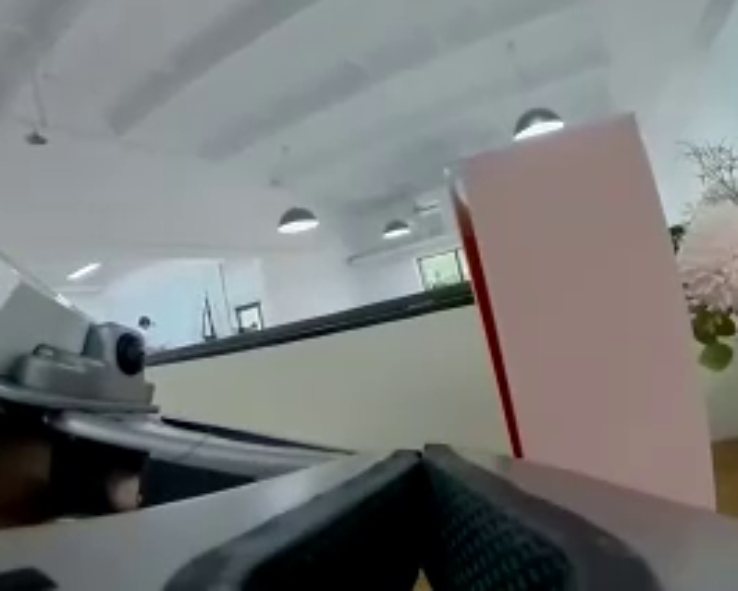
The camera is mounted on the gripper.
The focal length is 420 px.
Which is closer: the point at (550, 184), the point at (708, 40)?
point at (550, 184)

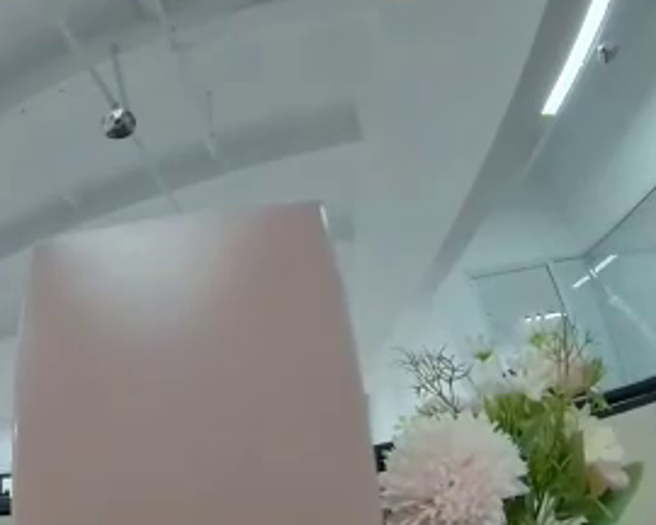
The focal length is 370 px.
Which is closer: the flowers @ (479, 463), the pink board @ (200, 499)?
pink board

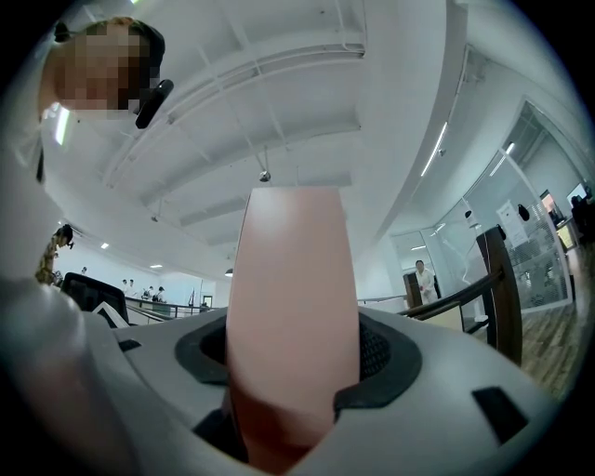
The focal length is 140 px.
Which is closer: the point at (194, 274), the folder @ (292, 298)?
folder @ (292, 298)

